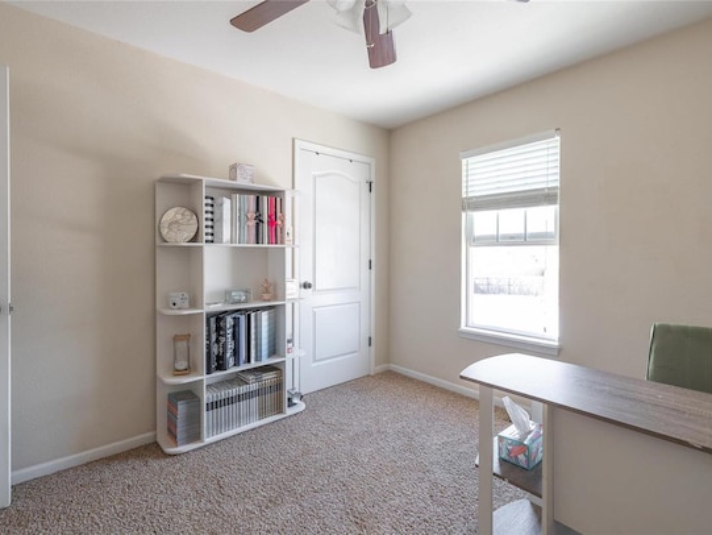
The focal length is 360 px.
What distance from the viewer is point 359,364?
357cm

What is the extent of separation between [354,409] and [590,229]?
212cm

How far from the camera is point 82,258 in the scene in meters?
2.01

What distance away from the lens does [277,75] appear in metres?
2.59

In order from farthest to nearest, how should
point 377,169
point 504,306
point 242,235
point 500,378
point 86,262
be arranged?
point 377,169 > point 504,306 > point 242,235 > point 86,262 > point 500,378

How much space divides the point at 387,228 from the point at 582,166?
1.77m

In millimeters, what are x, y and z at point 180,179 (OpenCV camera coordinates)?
(-1139, -567, 2254)

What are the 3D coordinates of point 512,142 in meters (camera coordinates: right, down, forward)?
(1.20, -0.96, 2.85)

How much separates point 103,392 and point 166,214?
3.81 feet

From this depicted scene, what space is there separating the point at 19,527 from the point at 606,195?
3.65 metres

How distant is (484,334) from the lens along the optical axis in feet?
9.93

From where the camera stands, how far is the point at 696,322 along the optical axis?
7.10 feet

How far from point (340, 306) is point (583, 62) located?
8.45 ft

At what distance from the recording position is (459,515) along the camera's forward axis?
5.60 feet

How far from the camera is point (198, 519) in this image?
1.61 meters

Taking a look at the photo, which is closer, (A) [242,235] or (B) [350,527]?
(B) [350,527]

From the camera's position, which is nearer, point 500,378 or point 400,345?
point 500,378

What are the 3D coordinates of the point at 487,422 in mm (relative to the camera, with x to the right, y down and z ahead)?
(485, 576, 1374)

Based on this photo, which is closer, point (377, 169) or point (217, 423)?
point (217, 423)

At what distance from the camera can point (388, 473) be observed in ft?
6.65

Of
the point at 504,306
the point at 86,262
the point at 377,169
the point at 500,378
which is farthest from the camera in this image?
the point at 377,169

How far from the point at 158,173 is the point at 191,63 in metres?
0.80

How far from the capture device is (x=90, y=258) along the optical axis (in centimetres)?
204
